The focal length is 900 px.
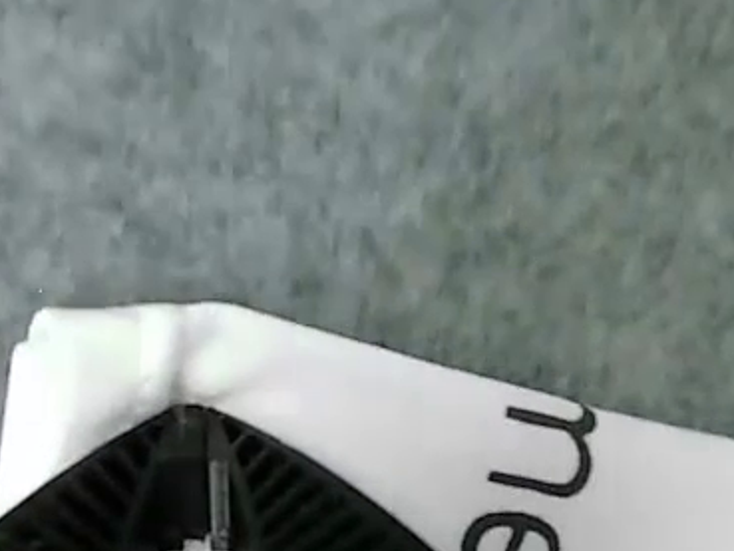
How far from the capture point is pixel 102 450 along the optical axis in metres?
0.109

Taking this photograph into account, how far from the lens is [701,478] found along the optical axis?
135 millimetres

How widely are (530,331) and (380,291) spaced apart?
21 mm

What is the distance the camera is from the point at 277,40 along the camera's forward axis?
0.375 feet

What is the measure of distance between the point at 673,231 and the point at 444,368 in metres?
0.036

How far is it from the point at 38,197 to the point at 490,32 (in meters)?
0.062

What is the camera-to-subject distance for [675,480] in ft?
0.442

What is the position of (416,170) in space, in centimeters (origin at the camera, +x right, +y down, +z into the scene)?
(0.6, -1.4, 12.1)

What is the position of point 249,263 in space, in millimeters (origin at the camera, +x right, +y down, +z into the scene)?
(-15, -2, 118)

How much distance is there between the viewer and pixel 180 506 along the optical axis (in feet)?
0.375

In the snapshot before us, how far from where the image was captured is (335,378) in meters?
0.121

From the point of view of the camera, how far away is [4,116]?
0.109 meters

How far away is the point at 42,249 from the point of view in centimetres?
11.2

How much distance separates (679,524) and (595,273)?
0.039 m

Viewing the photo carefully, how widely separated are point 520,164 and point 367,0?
2.9cm

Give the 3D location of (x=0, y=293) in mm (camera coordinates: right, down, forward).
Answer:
(-47, 2, 112)

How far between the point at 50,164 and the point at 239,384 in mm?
38

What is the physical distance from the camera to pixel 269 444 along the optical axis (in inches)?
4.48
